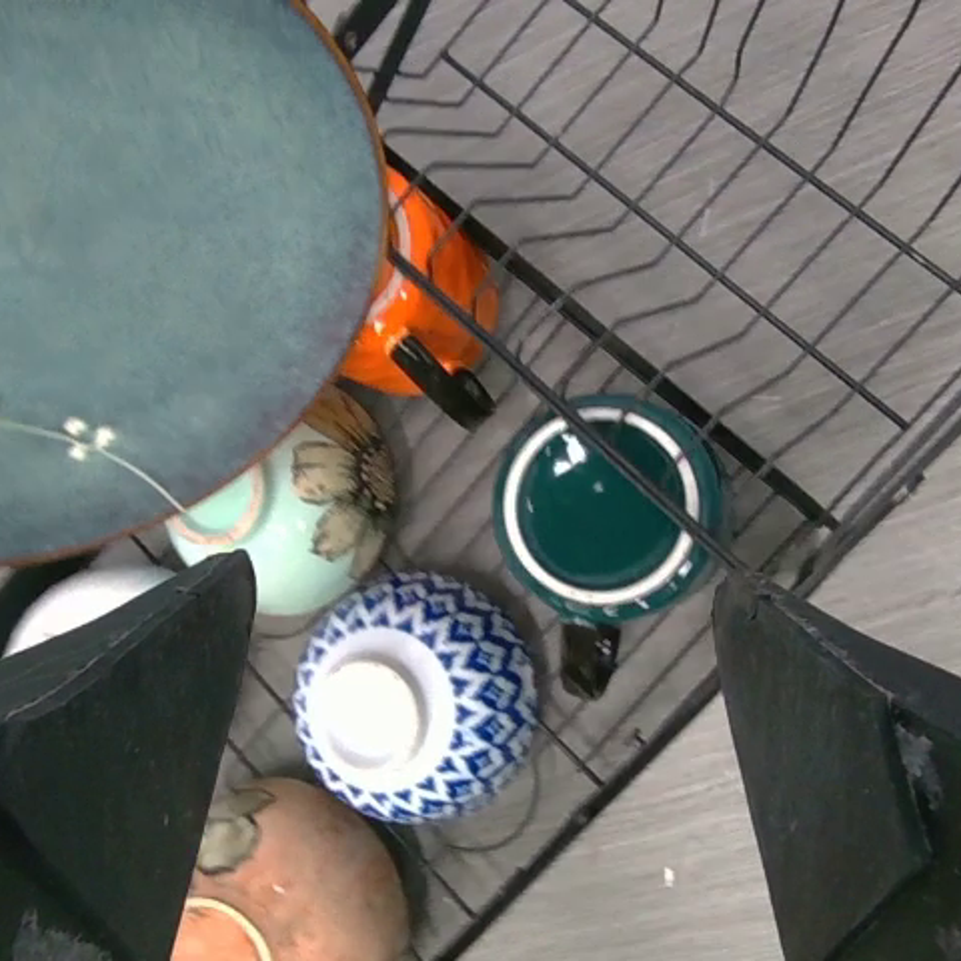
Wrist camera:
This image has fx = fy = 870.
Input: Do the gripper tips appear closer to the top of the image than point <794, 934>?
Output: yep
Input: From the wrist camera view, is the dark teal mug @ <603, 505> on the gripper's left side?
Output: nope
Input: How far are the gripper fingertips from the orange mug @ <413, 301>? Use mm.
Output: 210 mm
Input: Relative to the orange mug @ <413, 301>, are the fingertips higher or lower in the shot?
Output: lower
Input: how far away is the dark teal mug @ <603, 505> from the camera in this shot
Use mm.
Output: 304 mm
